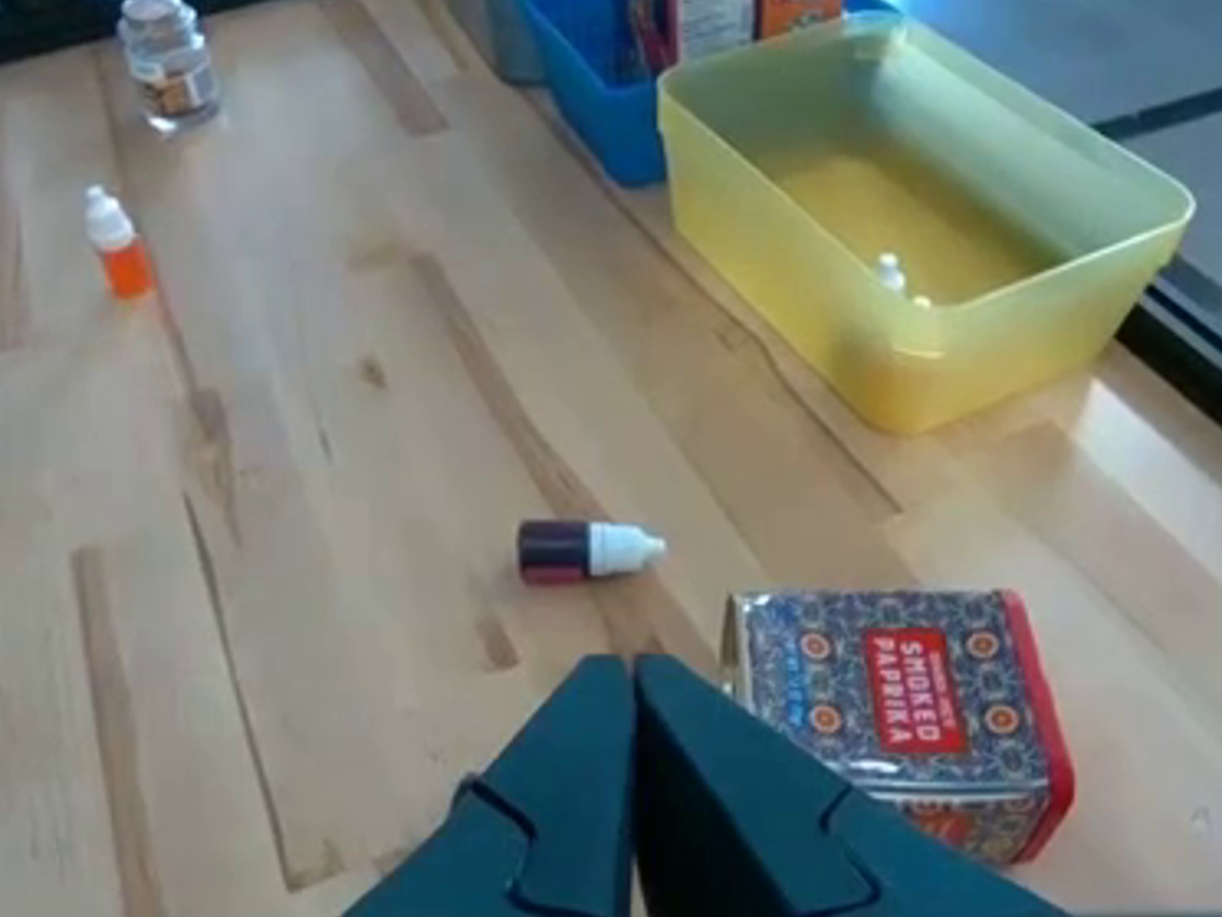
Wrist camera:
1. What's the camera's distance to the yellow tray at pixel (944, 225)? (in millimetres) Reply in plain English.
In this image, the depth of the yellow tray at pixel (944, 225) is roughly 473 mm.
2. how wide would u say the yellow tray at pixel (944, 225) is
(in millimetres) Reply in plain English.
To fit around the yellow tray at pixel (944, 225), the fingers should spread 209 mm.
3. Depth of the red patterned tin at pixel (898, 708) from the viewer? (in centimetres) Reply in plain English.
The red patterned tin at pixel (898, 708) lies at roughly 27.5 cm from the camera.
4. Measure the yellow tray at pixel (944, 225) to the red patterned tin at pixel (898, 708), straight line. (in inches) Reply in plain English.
The direct distance between the yellow tray at pixel (944, 225) and the red patterned tin at pixel (898, 708) works out to 11.1 in.
